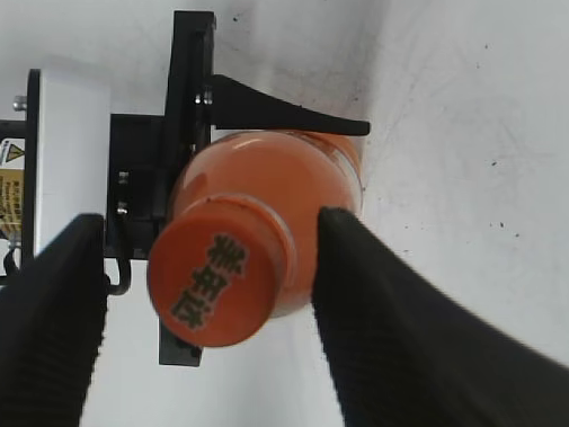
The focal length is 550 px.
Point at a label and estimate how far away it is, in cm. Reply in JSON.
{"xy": [9, 158], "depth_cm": 23.6}
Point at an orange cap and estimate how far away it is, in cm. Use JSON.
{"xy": [215, 272], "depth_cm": 11.3}
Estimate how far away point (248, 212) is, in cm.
12.1
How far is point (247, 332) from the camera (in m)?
0.111
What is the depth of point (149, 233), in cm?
22.5
